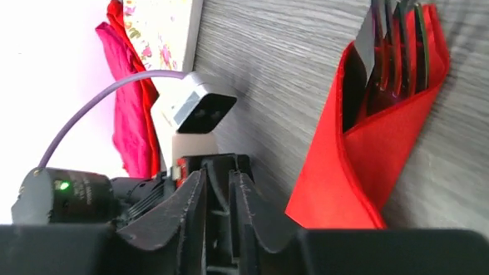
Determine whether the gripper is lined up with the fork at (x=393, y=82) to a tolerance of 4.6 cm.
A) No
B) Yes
A
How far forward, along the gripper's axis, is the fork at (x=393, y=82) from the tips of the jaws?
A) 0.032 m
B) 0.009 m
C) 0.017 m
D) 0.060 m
A
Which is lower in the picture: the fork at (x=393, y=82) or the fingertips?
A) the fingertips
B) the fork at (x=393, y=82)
A
